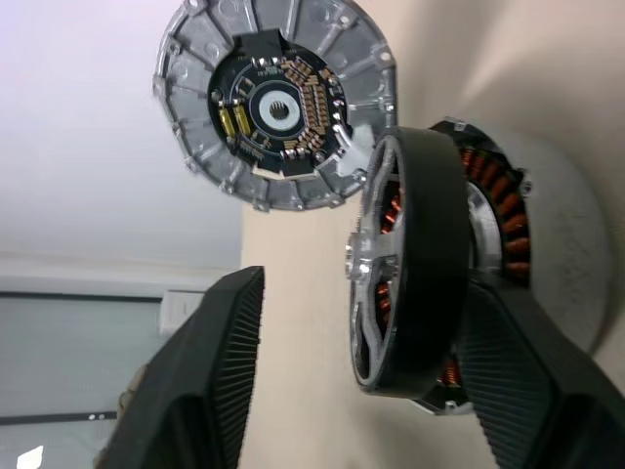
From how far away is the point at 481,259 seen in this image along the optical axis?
0.108 metres

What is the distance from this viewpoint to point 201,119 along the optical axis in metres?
0.153

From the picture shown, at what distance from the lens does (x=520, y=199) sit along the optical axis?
0.098 metres

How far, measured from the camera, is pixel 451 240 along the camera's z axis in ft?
0.264

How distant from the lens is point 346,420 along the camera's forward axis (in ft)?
0.767

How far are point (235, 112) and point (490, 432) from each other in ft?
0.440

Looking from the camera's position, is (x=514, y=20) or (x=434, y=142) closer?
(x=434, y=142)

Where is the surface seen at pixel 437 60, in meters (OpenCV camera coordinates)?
(0.060, -0.082, 0.179)

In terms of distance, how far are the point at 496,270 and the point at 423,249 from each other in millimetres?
38

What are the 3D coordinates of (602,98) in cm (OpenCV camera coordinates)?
(8.0, -3.8, 10.4)

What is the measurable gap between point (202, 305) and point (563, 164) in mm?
98

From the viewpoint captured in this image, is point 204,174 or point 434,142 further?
point 204,174

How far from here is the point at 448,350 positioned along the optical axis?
0.274 ft

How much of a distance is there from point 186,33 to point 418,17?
12.6cm

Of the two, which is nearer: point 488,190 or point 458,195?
point 458,195

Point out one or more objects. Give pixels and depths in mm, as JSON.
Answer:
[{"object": "spoked rotor", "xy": [406, 264], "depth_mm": 78}]

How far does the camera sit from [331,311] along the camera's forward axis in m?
0.271

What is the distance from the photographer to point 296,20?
4.91 inches
